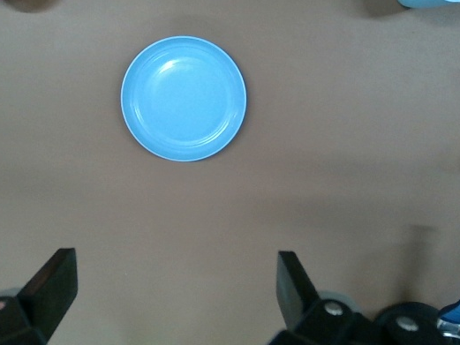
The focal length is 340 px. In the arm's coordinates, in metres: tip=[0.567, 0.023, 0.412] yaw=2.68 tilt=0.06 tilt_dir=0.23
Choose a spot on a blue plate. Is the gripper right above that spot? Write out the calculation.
Blue plate: pixel (184, 88)
Going straight down, the gripper lands at: (204, 133)
Error right in the image ≈ -0.032 m
Error up in the image ≈ 0.074 m
Image right, in the arm's axes = (cos(yaw), sin(yaw)) = (cos(2.68), sin(2.68)) = (-0.895, 0.445)
Image up, in the arm's axes = (-sin(yaw), cos(yaw)) = (-0.445, -0.895)
Move = error right × image right + error up × image up = -0.032 × (-0.895, 0.445) + 0.074 × (-0.445, -0.895) = (-0.004, -0.080) m
Goal = tip + move = (0.567, 0.023) + (-0.004, -0.080) = (0.563, -0.057) m
Distance to move = √((-0.004)² + (-0.080)²) = 0.080 m
Lined up (within 0.02 m)? 0.080 ≥ 0.02, so no
